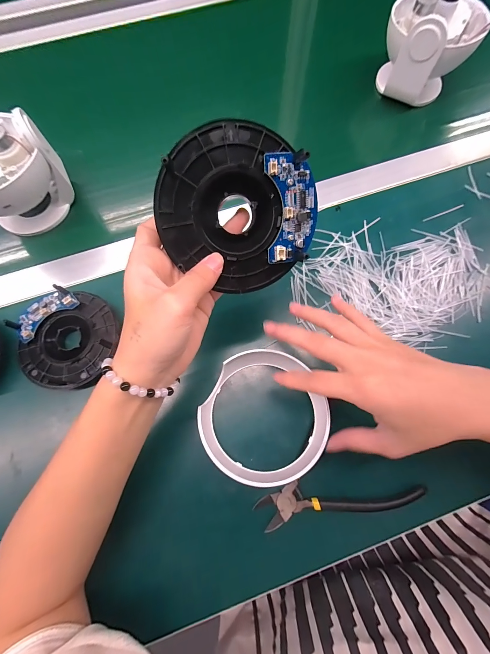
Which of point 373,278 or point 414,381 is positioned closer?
point 414,381

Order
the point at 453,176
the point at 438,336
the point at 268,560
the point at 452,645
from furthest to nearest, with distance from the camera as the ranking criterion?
the point at 453,176 → the point at 438,336 → the point at 268,560 → the point at 452,645

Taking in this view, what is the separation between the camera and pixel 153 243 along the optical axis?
18.4cm

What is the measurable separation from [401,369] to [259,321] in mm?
168

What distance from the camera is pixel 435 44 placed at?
0.328 m

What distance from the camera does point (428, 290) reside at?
12.35 inches

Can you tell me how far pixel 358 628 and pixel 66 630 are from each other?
0.654 ft

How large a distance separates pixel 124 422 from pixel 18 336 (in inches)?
7.55

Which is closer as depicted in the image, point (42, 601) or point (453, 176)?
point (42, 601)

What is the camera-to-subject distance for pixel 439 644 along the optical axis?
18.1 cm

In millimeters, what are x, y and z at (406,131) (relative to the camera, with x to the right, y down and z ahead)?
(263, -317, 449)

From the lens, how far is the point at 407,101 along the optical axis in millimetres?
393

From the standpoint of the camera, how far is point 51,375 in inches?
10.85

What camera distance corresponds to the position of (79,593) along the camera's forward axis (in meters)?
0.206

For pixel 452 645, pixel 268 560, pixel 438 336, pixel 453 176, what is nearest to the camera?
pixel 452 645

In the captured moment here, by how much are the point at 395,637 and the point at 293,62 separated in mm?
950

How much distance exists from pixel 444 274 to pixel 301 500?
291mm

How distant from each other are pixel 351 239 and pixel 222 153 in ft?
0.713

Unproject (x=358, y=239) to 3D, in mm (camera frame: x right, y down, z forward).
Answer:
(138, -107, 336)

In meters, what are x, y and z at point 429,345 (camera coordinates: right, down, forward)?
(0.201, 0.020, 0.301)

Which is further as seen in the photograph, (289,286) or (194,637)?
(194,637)

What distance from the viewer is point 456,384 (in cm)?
18.3

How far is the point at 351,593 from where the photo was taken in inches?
9.17
